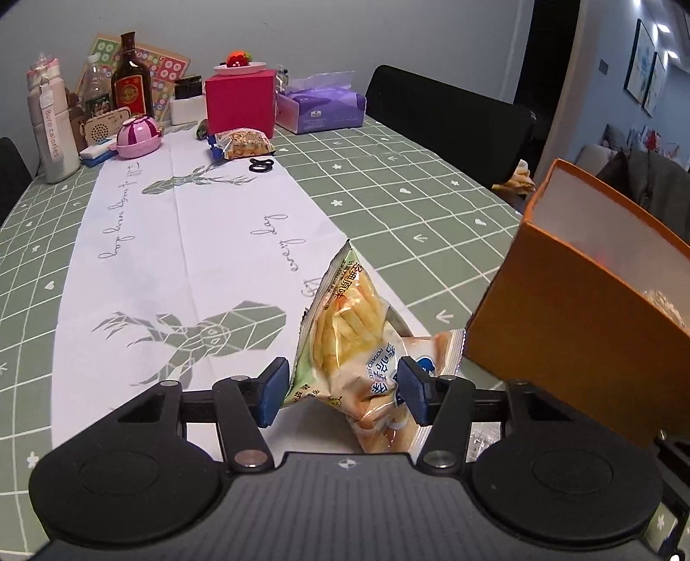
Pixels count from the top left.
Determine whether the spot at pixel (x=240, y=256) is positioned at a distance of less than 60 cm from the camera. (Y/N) Y
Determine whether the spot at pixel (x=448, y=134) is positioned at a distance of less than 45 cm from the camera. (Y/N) N
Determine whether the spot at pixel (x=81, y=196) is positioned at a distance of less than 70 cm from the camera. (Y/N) Y
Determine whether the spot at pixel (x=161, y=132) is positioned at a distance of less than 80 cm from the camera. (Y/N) Y
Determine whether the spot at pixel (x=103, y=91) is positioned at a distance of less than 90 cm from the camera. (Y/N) Y
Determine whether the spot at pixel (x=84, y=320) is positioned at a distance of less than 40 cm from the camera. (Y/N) Y
